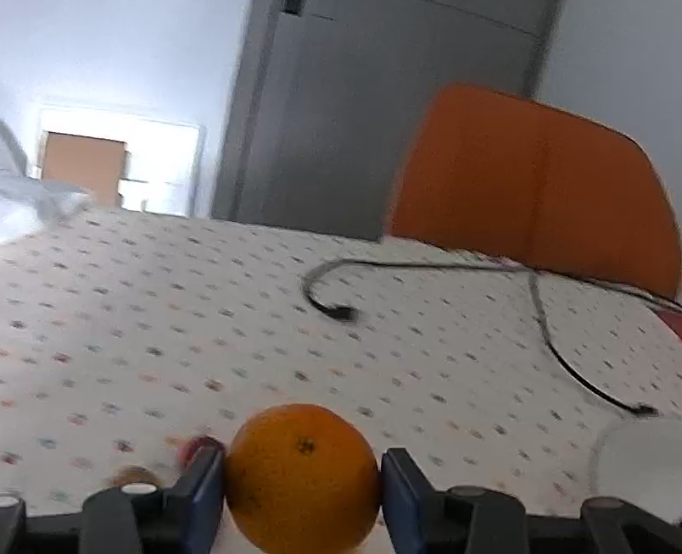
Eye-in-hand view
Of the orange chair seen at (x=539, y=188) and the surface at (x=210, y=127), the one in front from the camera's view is the orange chair seen at (x=539, y=188).
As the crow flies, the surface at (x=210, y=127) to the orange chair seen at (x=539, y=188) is 43.3 inches.
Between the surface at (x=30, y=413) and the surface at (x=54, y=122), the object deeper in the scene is the surface at (x=54, y=122).
